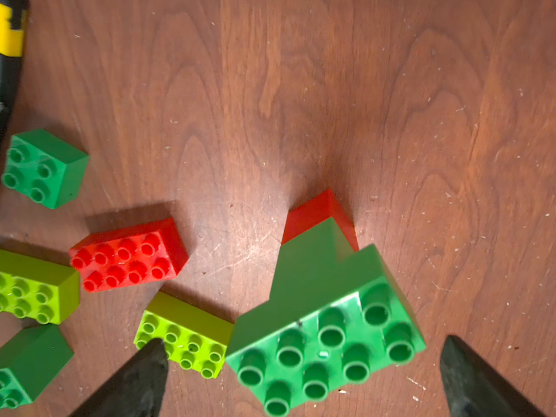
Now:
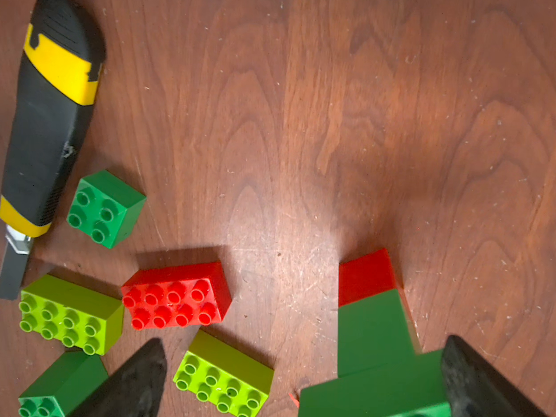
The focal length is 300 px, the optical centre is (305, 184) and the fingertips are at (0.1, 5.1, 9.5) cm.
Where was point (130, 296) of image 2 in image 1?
[79, 257]
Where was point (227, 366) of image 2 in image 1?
[187, 323]
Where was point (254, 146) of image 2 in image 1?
[195, 93]
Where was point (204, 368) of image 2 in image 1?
[164, 326]
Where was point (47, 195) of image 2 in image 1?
out of view
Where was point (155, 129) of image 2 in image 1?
[91, 80]
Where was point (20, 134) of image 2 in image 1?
out of view
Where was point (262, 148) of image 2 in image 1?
[203, 94]
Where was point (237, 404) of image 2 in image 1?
[201, 360]
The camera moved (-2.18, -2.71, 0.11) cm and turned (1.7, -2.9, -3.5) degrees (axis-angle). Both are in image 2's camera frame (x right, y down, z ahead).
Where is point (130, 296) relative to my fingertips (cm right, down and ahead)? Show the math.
Match in image 1: (79, 257)
Lens distortion: small
Corrected for the turn = (79, 257) rotated by (-1.7, 2.9, 3.5) degrees = (96, 251)
Parallax in y = 251 - 296 = -45 px
Pixels from centre = 251 - 184 = 67 px
Depth = (focal length × move down - pixels from centre × move ahead) / parallax = (300 × (-2.71) - 67 × 0.11) / (-45) = (-813 - 7.37) / (-45) = -820.37 / (-45) = 18.2 cm
Right of the camera ≈ -10.6 cm
Down from the camera ≈ 6.4 cm
Offset = (right, down, depth) - fingertips = (-10.6, 6.4, 18.2) - (0.1, 5.1, 9.5) = (-10.7, 1.3, 8.7) cm
Would the fingertips close on that exact spot? no
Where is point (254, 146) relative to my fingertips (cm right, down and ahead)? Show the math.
Match in image 1: (195, 93)
Lens distortion: small
Corrected for the turn = (195, 93) rotated by (-1.7, 2.9, 3.5) degrees = (218, 98)
Parallax in y = 98 - 146 = -48 px
Pixels from centre = 98 - 184 = -86 px
Depth = (focal length × move down - pixels from centre × move ahead) / parallax = (300 × (-2.71) - (-86) × 0.11) / (-48) = (-813 - (-9.46)) / (-48) = -803.54 / (-48) = 16.7 cm
Right of the camera = (x - centre x) × depth / focal length = (254 - 305) × 16.7 / 300 = -2.8 cm
Down from the camera = (y - centre y) × depth / focal length = (146 - 184) × 16.7 / 300 = -2.1 cm
Offset = (right, down, depth) - fingertips = (-2.8, -2.1, 16.7) - (0.1, 5.1, 9.5) = (-2.9, -7.2, 7.2) cm
Would the fingertips close on that exact spot? no
